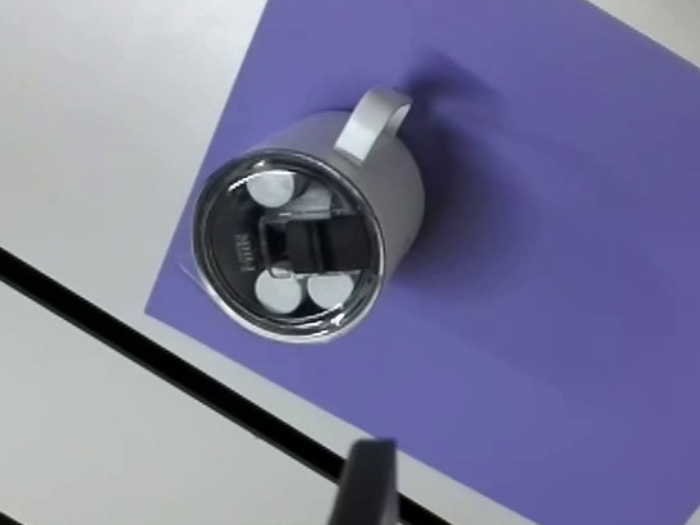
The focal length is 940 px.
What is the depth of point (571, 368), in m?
0.52
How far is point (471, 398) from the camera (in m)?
0.53
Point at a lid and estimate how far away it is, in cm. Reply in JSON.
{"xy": [287, 237], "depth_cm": 40.2}
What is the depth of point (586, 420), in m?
0.53
